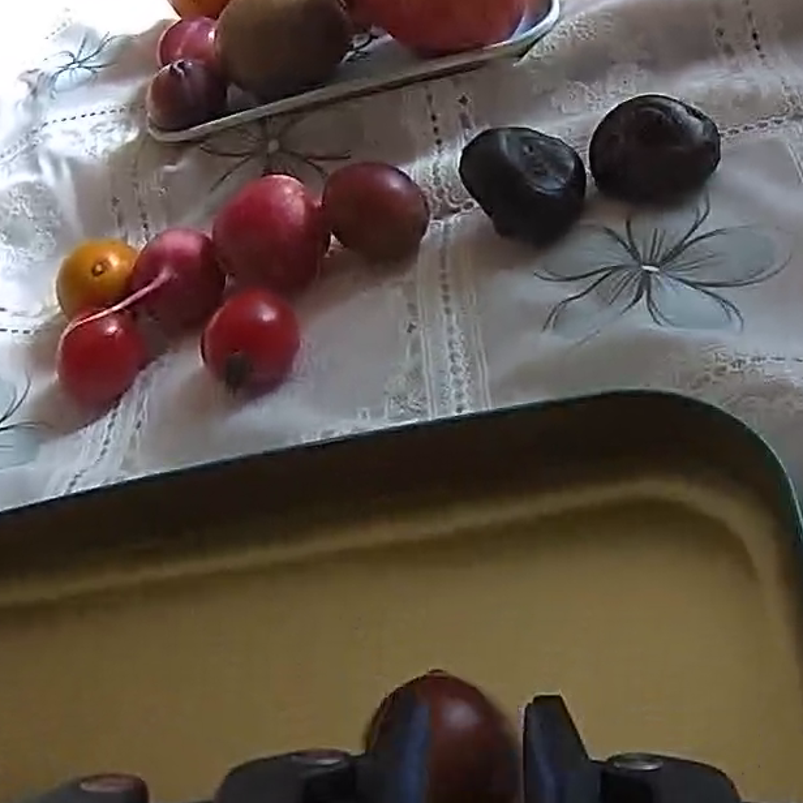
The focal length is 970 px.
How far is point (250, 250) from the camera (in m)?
0.34
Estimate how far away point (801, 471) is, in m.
0.22
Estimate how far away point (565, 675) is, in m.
0.23
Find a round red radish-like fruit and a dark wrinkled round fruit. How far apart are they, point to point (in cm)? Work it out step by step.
Round red radish-like fruit: pixel (270, 232), depth ≈ 33.4 cm
Dark wrinkled round fruit: pixel (653, 149), depth ≈ 30.6 cm
Offset across the image ≈ 13.4 cm
Depth offset = 33.4 - 30.6 = 2.8 cm
Distance = √(offset across the image² + depth offset²) = √(13.4² + 2.8²) = 13.7 cm
